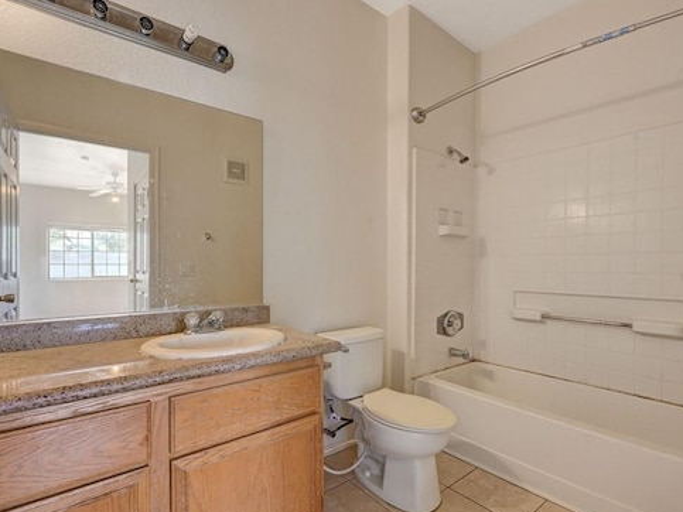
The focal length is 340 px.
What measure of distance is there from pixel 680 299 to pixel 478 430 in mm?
1284

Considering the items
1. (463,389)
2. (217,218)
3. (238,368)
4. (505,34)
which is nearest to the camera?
(238,368)

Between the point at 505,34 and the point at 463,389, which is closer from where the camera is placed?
the point at 463,389

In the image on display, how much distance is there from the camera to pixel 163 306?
4.78ft

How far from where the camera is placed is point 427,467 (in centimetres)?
159

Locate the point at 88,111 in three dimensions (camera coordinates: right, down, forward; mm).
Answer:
(-970, -552, 1326)

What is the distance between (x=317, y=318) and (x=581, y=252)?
1722 mm

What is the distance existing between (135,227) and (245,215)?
0.47m

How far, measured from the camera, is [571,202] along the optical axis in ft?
7.41

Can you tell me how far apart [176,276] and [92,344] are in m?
0.39

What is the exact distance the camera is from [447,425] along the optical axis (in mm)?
1530

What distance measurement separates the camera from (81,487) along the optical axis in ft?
2.74

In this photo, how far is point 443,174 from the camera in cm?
246

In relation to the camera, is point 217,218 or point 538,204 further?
point 538,204

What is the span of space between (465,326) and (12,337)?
252 centimetres

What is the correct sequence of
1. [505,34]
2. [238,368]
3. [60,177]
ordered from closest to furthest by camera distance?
1. [238,368]
2. [60,177]
3. [505,34]

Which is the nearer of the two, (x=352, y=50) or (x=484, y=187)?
(x=352, y=50)

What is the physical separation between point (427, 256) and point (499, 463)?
1.25m

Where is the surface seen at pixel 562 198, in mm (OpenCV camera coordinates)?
(1452, -372, 2301)

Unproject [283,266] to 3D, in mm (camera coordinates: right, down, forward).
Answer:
(-309, 60, 1819)

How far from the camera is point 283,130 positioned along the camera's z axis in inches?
72.1

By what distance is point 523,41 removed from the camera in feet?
8.24

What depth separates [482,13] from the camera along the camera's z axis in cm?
232
